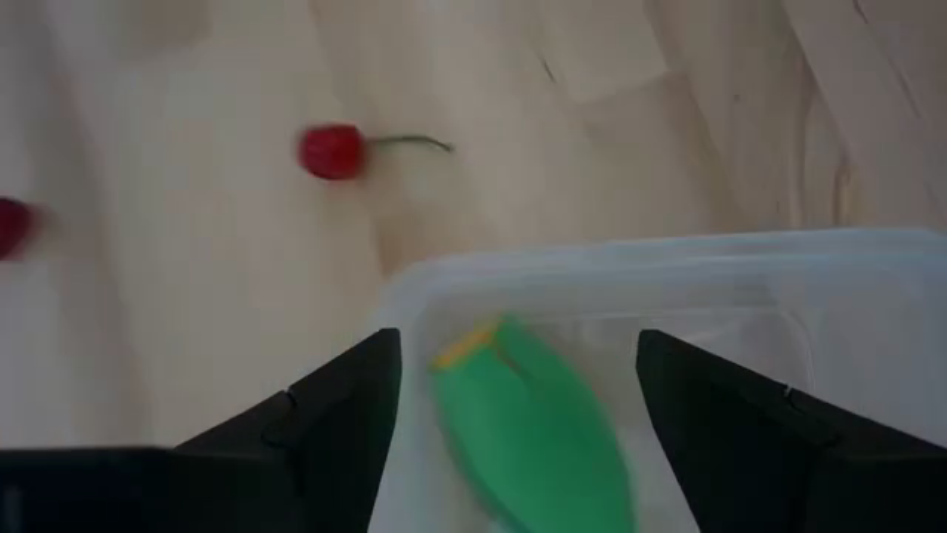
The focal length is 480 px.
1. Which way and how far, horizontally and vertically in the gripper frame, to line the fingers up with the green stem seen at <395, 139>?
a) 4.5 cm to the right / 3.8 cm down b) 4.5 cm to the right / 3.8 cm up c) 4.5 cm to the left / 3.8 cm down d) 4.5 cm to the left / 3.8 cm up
d
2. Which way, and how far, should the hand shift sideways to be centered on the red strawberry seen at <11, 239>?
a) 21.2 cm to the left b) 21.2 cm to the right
a
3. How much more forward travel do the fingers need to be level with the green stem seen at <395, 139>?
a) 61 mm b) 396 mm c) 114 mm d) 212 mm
c
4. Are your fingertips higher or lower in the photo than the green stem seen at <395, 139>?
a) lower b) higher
a
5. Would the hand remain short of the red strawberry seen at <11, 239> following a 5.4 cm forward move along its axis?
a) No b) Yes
b
